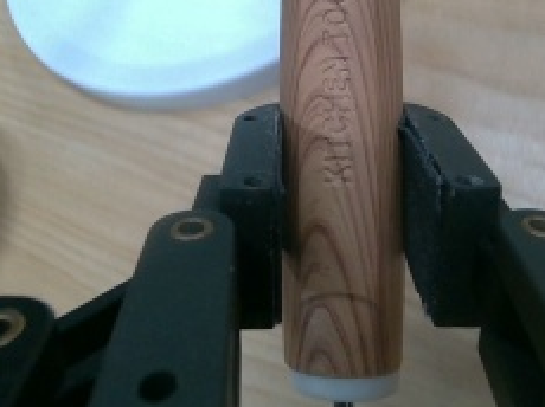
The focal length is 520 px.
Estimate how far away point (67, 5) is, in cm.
21.2
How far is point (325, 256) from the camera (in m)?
0.091
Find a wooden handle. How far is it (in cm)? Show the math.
Position in the image: (340, 88)
Opposite edges: (283, 113), (399, 113)
Span in pixels = 399 - 283 = 116 px
Physical span: about 2.2 cm
Depth = focal length * physical span / span in pixels = 520 * 2.2 / 116 = 9.9 cm
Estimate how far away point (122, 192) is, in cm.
18.4
